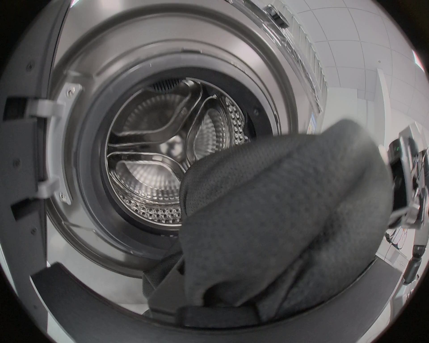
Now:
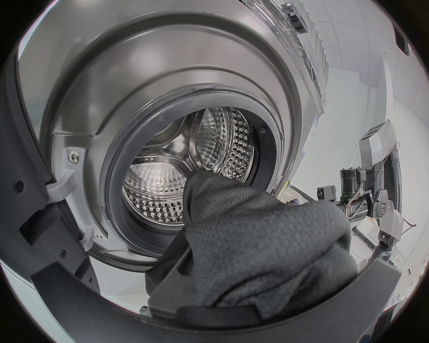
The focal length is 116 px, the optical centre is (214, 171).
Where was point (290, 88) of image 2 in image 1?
[279, 73]
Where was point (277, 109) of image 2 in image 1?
[268, 91]
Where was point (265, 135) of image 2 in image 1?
[259, 117]
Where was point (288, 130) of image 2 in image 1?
[284, 118]
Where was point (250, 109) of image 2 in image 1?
[237, 78]
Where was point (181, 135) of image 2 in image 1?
[178, 137]
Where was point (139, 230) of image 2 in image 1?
[111, 211]
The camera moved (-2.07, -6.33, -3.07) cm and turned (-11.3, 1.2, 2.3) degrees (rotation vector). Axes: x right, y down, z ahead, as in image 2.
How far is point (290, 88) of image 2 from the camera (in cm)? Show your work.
Match in image 1: (279, 73)
Lens distortion: too large to triangulate
Estimated depth ~ 14.1 cm
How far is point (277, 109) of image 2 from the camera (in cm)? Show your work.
Match in image 1: (268, 91)
Lens distortion: too large to triangulate
Estimated depth ~ 15.9 cm
